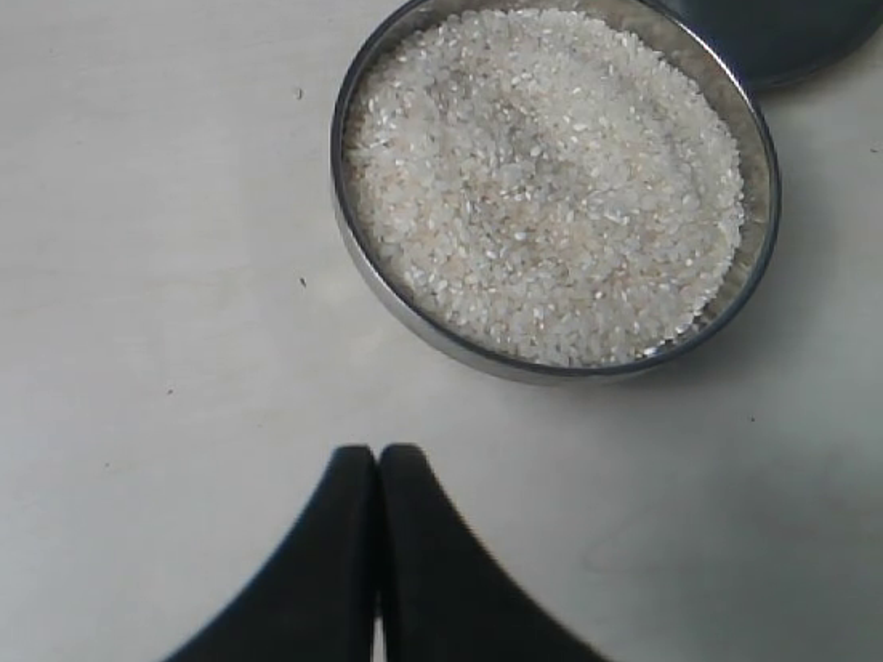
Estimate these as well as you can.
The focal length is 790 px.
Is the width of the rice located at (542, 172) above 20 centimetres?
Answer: no
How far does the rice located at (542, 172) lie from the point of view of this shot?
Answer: about 0.248 metres
